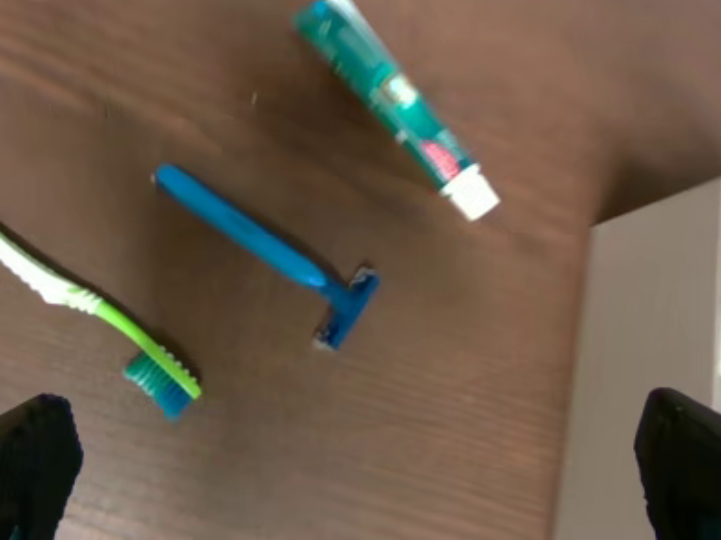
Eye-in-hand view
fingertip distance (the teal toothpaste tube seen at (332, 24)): 25.3 centimetres.
